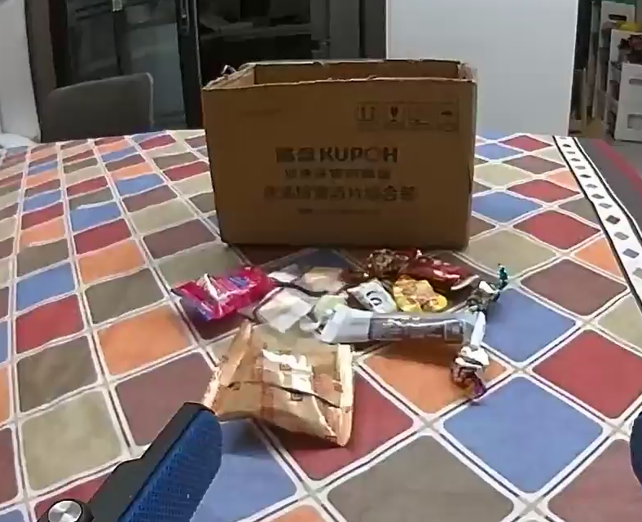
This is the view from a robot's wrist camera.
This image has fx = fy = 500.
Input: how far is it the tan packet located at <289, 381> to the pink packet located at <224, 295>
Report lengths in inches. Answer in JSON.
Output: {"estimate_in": 4.6}
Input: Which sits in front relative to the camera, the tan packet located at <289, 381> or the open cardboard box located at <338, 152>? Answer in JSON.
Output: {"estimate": "tan packet"}
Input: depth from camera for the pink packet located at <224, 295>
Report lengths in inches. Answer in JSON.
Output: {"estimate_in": 14.3}
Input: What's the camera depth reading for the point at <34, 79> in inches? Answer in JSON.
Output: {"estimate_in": 73.4}
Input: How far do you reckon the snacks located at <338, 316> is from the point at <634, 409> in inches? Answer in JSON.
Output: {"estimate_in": 8.1}
